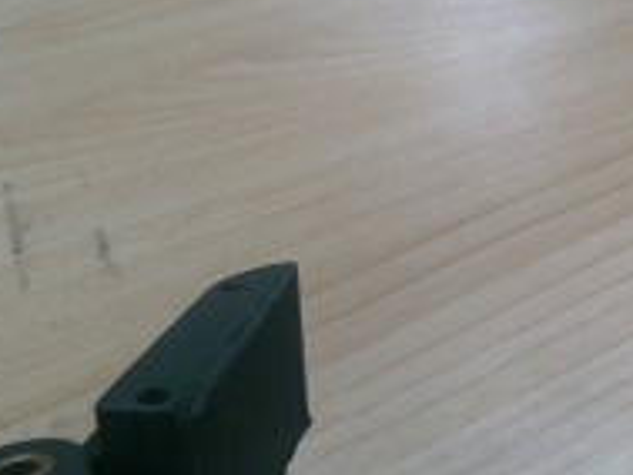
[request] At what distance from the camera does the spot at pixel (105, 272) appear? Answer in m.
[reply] ~0.211 meters
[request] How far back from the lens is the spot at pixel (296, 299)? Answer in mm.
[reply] ~101 millimeters
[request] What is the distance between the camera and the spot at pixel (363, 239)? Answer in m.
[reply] ~0.208 meters
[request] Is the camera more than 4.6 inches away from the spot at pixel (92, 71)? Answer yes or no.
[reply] Yes
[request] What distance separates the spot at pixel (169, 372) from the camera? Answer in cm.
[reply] ~7.7 centimeters
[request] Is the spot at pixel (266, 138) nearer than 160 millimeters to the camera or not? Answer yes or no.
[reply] No
